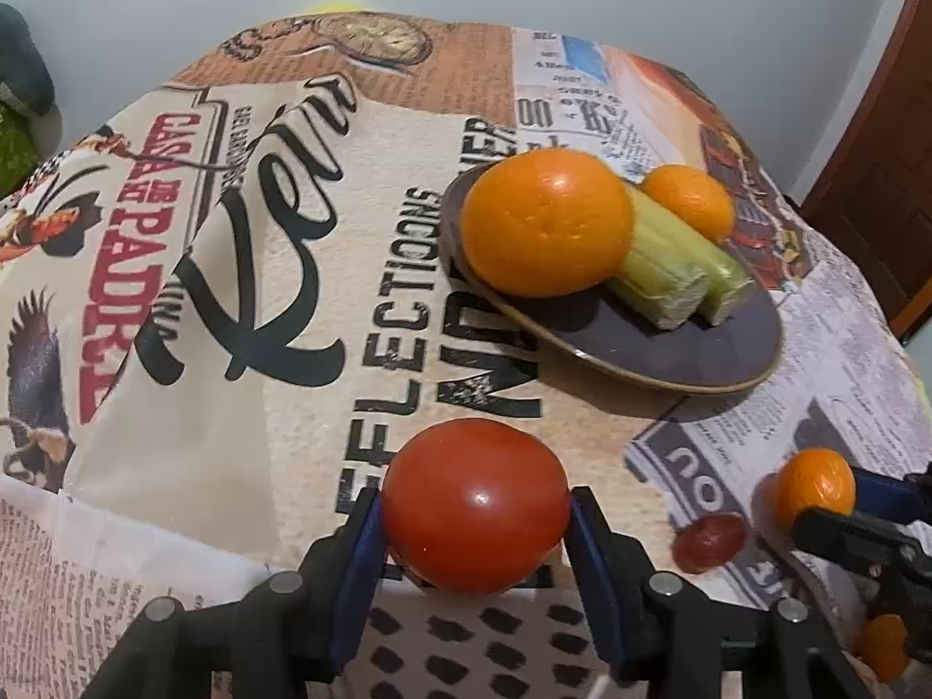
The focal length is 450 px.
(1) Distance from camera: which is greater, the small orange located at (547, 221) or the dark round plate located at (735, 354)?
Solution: The dark round plate
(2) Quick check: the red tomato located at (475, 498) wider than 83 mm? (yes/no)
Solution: No
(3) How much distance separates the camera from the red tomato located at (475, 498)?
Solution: 10 cm
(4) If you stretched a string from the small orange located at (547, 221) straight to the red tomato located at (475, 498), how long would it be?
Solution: 9 cm
